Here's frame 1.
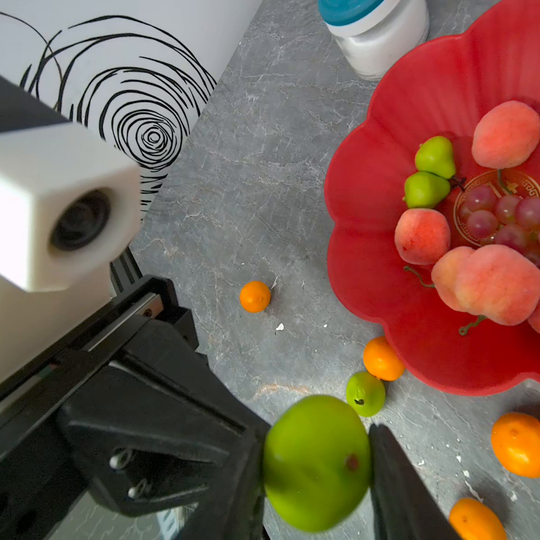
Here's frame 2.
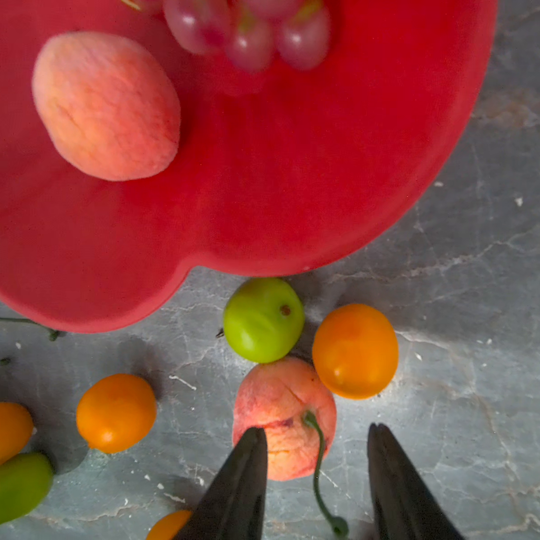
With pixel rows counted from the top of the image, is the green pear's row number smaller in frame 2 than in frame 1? no
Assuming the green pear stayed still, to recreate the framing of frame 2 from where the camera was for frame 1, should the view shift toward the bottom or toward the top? toward the top
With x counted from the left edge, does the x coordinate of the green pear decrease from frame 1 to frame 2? yes
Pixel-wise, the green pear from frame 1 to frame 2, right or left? left
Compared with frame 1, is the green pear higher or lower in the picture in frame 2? lower
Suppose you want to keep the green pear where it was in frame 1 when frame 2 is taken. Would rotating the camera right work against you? yes
